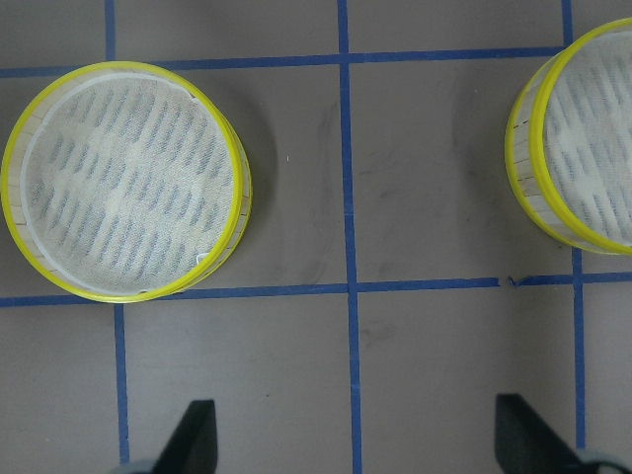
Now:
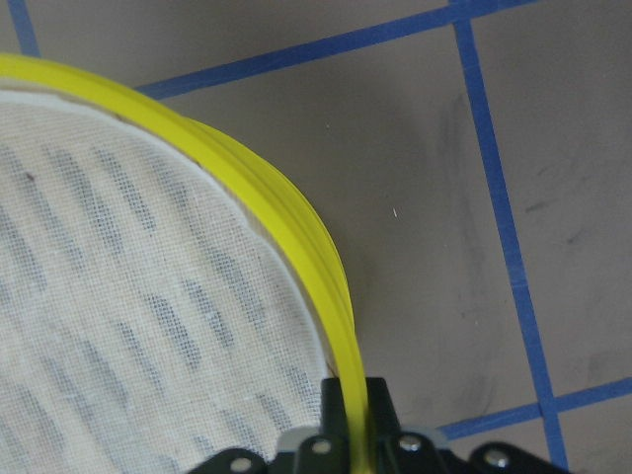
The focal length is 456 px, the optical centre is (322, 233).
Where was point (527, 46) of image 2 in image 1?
[377, 84]
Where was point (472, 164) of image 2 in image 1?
[335, 141]
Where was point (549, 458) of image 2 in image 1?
[348, 318]
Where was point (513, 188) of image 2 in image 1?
[355, 159]
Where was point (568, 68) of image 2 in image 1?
[397, 101]
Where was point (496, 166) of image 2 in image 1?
[348, 145]
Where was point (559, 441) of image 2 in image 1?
[355, 309]
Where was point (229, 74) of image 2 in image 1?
[213, 65]
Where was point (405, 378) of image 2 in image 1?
[274, 253]
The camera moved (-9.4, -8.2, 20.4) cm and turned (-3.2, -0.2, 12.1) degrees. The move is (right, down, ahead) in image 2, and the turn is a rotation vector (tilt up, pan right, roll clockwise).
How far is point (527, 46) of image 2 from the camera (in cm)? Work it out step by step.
In image 1: (377, 84)
Lens distortion: small
Without the rotation = (377, 84) rotated by (3.2, 0.2, -12.1) degrees = (344, 47)
Parallax in x = 344 - 527 = -183 px
Pixels from centre = 344 - 322 = 22 px
Depth = (focal length · move right - pixels from centre · move ahead) / parallax = (456 · (-9.4) - 22 · 20.4) / (-183) = (-4286.4 - 448.8) / (-183) = -4735.2 / (-183) = 25.9 cm
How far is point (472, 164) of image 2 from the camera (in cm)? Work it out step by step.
In image 1: (335, 141)
Lens distortion: small
Without the rotation = (335, 141) rotated by (3.2, 0.2, -12.1) degrees = (314, 113)
Parallax in x = 314 - 472 = -158 px
Pixels from centre = 314 - 322 = -8 px
Depth = (focal length · move right - pixels from centre · move ahead) / parallax = (456 · (-9.4) - (-8) · 20.4) / (-158) = (-4286.4 - (-163.2)) / (-158) = -4123.2 / (-158) = 26.1 cm
